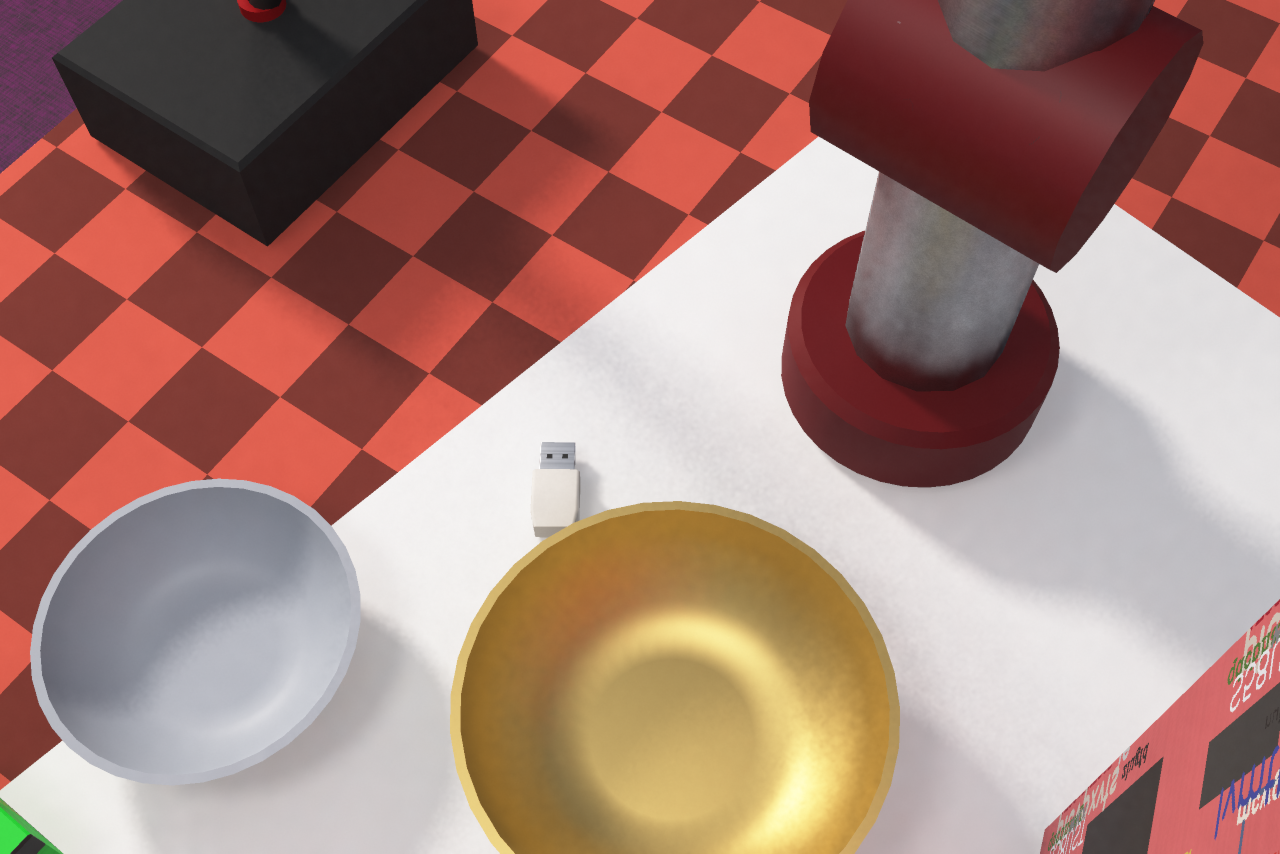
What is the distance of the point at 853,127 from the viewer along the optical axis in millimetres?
369

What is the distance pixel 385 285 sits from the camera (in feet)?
1.722

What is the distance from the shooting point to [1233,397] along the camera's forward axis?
1.638 ft

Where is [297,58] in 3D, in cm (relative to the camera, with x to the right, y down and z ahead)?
(-12.7, -13.6, 51.9)

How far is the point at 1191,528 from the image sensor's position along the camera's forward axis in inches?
18.65

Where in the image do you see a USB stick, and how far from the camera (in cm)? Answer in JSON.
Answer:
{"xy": [555, 489], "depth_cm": 46.9}

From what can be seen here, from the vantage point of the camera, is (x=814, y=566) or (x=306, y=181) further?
(x=306, y=181)

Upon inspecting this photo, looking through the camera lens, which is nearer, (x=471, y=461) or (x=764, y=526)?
(x=764, y=526)

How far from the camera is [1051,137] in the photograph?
1.110 ft

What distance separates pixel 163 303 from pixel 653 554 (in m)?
0.214

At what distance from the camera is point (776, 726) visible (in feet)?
1.427

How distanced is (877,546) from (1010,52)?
0.611 ft

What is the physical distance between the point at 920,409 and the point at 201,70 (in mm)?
288

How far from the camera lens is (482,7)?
23.51 inches

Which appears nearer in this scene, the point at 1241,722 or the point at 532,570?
the point at 1241,722

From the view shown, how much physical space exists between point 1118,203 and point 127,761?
40.7 cm

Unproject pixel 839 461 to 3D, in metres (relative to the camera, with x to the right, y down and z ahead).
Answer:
(0.068, 0.012, 0.480)

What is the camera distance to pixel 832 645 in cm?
43.1
